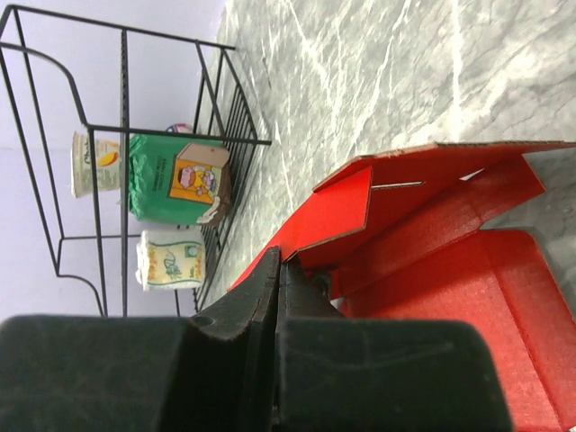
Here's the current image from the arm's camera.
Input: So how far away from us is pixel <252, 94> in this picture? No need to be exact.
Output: 42 centimeters
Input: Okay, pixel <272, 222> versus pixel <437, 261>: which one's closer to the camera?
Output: Pixel <437, 261>
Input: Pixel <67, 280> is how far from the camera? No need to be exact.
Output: 70 centimeters
